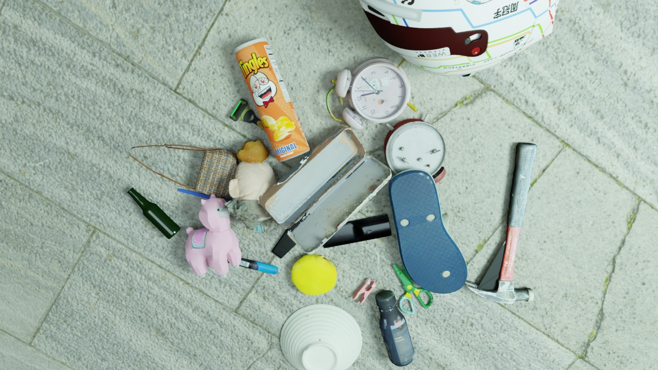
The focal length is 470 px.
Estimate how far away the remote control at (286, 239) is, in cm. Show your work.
Opposite edges: (308, 214), (278, 257)
True span parallel to the image plane ~ 10.6 cm
Span in the image = sqrt((308 - 278)**2 + (257 - 214)**2) = 52 px
Distance = focal length * true span / span in the image = 470 * 10.6 / 52 = 95.8 cm
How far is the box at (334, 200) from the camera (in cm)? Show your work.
Opposite edges: (272, 253), (372, 156)
True span parallel to the image plane ~ 24.8 cm
Span in the image = sqrt((372 - 272)**2 + (253 - 156)**2) = 139 px
Distance = focal length * true span / span in the image = 470 * 24.8 / 139 = 83.9 cm
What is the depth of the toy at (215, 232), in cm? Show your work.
Opposite edges: (219, 197), (220, 275)
True span parallel to the image plane ~ 15.0 cm
Span in the image = sqrt((220 - 219)**2 + (275 - 197)**2) = 78 px
Distance = focal length * true span / span in the image = 470 * 15.0 / 78 = 90.4 cm
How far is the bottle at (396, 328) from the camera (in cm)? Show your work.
Opposite edges: (382, 290), (405, 365)
True span parallel to the image plane ~ 16.3 cm
Span in the image = sqrt((405 - 382)**2 + (365 - 290)**2) = 78 px
Distance = focal length * true span / span in the image = 470 * 16.3 / 78 = 98.2 cm
